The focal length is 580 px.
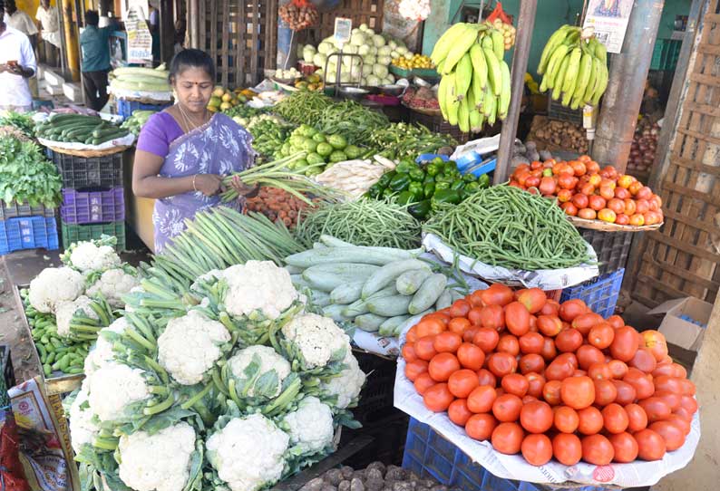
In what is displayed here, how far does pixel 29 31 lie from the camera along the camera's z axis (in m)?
10.3

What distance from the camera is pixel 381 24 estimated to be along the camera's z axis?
9.58 metres

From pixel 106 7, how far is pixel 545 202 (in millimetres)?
10911

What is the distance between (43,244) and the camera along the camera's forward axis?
5.59m

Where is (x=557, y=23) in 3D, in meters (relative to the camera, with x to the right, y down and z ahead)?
(3.31, -3.74, 9.71)

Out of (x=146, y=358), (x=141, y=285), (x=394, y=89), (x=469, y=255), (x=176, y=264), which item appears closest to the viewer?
(x=146, y=358)

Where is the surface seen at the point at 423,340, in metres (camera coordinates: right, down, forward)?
(0.21, 0.30, 1.86)

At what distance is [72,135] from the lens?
16.8 feet

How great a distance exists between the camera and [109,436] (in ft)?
5.24

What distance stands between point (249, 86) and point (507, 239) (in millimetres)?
6662

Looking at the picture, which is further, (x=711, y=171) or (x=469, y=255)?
(x=711, y=171)

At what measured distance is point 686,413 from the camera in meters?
1.69

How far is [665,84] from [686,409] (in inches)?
307

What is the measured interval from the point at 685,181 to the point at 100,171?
17.1 feet

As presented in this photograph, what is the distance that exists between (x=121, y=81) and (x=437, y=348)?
6616 millimetres

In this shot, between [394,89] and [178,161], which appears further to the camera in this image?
[394,89]

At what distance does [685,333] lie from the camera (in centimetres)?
414

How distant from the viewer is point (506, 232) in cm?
294

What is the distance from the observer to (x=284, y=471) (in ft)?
5.43

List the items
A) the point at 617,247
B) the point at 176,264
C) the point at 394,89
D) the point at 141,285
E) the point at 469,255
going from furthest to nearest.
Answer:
1. the point at 394,89
2. the point at 617,247
3. the point at 469,255
4. the point at 176,264
5. the point at 141,285

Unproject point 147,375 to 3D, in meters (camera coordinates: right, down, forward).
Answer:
(-0.56, 0.34, 1.53)

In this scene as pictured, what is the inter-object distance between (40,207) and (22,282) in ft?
2.67

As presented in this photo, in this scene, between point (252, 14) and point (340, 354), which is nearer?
point (340, 354)
